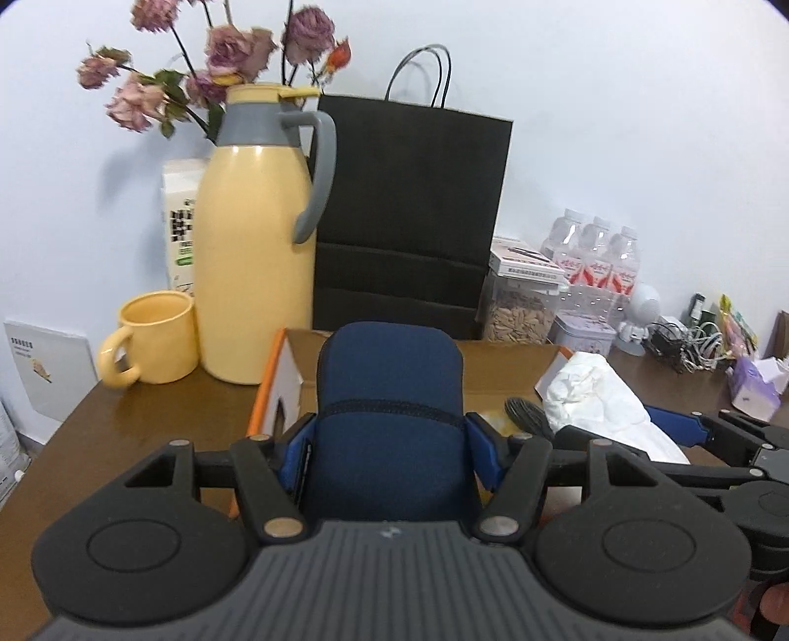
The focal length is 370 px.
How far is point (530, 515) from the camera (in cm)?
6.3
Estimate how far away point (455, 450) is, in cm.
12.2
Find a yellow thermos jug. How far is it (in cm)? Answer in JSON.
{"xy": [257, 246], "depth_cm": 32.4}
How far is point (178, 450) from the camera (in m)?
0.08
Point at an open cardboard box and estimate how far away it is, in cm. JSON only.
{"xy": [498, 365], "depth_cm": 41.3}
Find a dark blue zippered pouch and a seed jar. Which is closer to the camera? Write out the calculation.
Dark blue zippered pouch: at (390, 395), depth ≈ 13.1 cm
Seed jar: at (523, 315), depth ≈ 50.2 cm
Compare the depths: 13.1 < 50.2
Closer to the camera: dark blue zippered pouch
